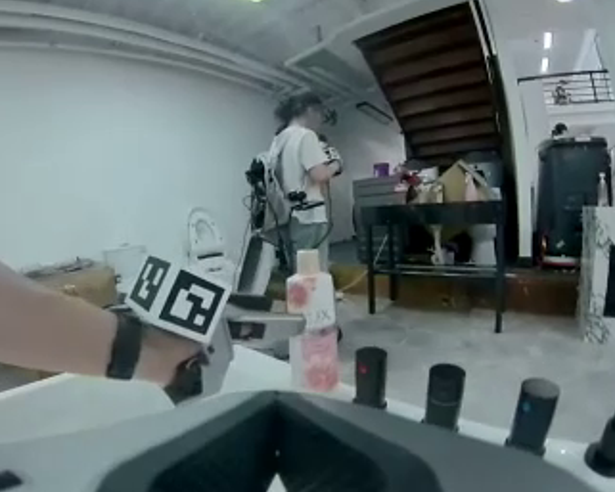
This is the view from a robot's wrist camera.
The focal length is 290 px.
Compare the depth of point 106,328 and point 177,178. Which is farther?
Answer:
Looks like point 177,178.
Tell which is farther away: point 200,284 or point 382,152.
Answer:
Point 382,152 is more distant.
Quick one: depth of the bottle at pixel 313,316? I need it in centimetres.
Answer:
Around 39 centimeters.
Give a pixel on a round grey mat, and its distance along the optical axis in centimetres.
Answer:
I can't see the round grey mat here.
